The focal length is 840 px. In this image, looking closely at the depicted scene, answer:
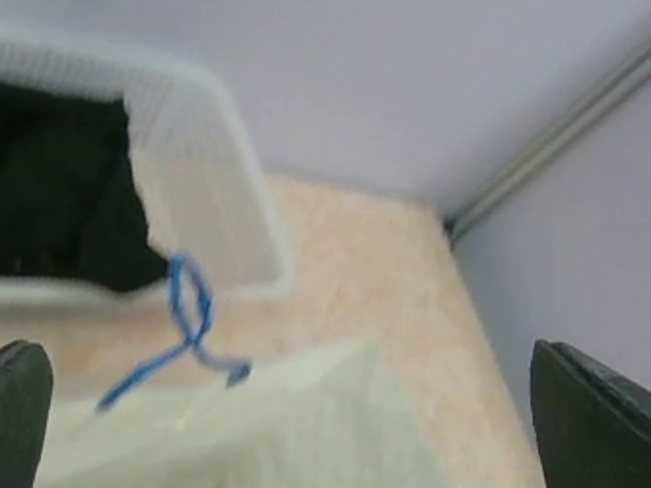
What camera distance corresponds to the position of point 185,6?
753mm

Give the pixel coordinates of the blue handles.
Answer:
(187, 319)

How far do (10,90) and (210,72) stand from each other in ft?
0.765

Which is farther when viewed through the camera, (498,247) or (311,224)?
(498,247)

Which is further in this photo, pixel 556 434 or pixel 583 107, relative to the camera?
pixel 583 107

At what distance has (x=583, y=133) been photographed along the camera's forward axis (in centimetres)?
105.1

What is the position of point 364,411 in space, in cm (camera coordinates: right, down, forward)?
(2.2, 9.6, 48.2)

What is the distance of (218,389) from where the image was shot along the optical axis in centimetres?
41.8

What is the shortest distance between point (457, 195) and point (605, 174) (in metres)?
0.205

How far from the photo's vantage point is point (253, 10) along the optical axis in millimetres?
782

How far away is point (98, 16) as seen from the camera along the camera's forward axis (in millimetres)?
735

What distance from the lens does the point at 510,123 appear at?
3.446 ft

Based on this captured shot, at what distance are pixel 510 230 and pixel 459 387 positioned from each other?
26.5cm

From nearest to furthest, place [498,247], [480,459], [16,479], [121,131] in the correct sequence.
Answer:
[16,479], [121,131], [480,459], [498,247]

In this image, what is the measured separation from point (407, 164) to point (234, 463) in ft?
1.896

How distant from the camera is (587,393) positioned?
0.123 metres

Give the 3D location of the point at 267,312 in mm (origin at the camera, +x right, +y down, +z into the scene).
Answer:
(-60, 69, 848)

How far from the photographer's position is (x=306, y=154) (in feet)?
3.220
